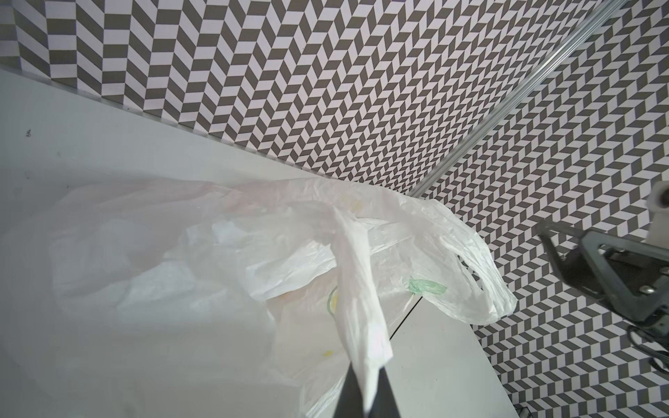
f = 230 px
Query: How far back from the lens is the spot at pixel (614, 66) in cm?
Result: approx. 60.3 centimeters
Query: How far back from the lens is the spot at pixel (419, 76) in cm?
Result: approx. 57.7 centimeters
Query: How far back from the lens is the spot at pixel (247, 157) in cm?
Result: approx. 50.0 centimeters
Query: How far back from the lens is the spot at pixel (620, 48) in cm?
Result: approx. 59.8 centimeters
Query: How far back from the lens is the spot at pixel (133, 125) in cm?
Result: approx. 37.4 centimeters
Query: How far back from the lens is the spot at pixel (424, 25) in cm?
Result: approx. 48.9 centimeters
